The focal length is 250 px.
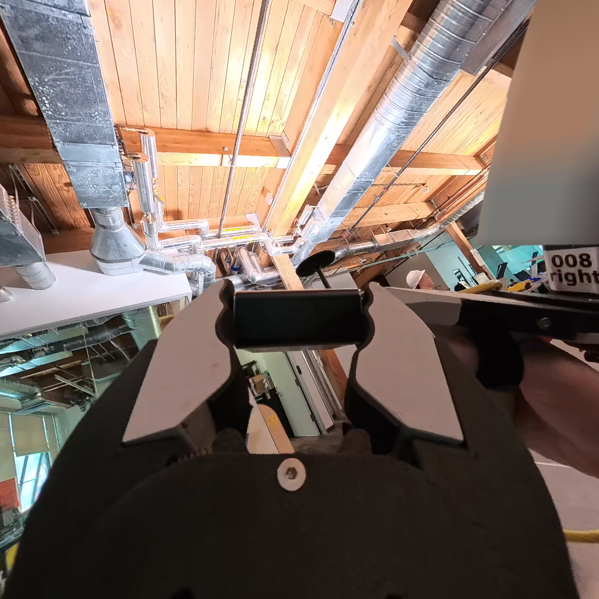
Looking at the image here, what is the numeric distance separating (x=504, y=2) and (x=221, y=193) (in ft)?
9.28

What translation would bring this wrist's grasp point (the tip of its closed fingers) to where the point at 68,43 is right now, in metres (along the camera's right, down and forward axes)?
(-1.059, -1.162, 1.007)

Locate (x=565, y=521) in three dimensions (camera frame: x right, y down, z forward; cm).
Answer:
(37.2, 31.1, 35.2)

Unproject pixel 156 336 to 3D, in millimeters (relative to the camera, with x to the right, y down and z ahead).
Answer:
(-2791, 723, 4915)

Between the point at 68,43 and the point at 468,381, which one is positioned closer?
the point at 468,381

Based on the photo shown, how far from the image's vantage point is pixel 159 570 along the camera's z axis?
0.128 ft

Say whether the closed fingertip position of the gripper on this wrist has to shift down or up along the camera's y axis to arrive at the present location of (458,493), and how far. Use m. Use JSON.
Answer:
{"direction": "down", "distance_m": 0.048}

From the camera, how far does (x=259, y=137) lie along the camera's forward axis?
267.9 centimetres

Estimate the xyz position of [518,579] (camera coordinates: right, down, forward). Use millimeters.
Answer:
(33, 43, 38)

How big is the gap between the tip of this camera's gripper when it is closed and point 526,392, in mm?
146

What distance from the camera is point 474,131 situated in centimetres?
432.4

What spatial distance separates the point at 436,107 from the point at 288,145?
7.538ft

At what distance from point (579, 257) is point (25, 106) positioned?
9.547 ft

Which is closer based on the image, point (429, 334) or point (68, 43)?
point (429, 334)

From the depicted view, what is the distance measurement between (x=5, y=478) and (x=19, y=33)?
6777mm

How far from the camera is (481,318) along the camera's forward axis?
132 mm

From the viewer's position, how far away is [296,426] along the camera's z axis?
482.2cm

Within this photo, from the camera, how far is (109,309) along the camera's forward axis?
2535 mm

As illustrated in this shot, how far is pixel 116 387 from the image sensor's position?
72 mm

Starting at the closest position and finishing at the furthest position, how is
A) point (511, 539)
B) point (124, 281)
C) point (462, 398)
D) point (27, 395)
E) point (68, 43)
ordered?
point (511, 539) < point (462, 398) < point (68, 43) < point (124, 281) < point (27, 395)

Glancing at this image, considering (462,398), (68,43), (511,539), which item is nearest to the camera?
(511,539)

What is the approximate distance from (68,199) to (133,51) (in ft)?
4.95

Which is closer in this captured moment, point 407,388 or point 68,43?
point 407,388

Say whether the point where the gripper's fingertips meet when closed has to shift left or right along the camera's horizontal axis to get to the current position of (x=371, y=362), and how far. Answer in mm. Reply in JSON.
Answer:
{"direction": "right", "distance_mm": 23}

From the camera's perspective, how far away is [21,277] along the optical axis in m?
2.38

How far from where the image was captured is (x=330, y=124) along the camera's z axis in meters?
2.24

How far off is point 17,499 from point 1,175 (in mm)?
4490
